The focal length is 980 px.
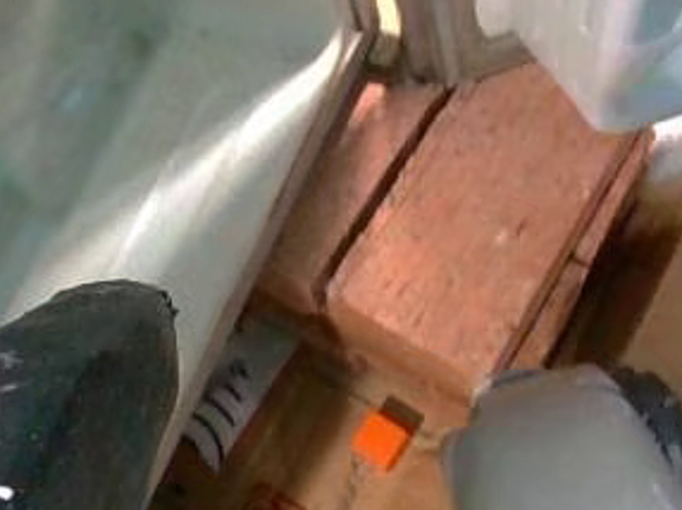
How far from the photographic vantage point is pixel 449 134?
500mm

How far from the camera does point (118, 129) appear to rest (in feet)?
1.538

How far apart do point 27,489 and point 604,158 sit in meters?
0.453

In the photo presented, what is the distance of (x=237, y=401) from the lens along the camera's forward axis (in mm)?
651

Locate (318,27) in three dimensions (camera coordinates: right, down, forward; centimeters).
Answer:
(-1.0, -10.7, 46.2)

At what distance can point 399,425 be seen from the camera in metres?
0.621

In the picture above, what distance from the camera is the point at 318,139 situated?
18.46 inches

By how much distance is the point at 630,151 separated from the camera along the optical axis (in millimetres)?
540

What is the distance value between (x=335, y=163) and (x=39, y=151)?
0.146m

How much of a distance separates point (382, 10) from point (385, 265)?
0.124 metres

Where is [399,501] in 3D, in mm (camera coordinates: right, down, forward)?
(38, 159, 613)

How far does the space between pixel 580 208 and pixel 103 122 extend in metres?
0.236

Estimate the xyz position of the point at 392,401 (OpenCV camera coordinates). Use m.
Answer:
(0.034, 0.096, 0.625)

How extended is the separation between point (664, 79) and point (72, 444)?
1.152ft

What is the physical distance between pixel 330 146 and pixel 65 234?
13.9cm

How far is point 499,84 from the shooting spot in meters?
0.503

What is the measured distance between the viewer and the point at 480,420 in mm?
300

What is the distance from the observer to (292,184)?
46.0cm

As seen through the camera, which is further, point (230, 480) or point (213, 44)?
point (230, 480)
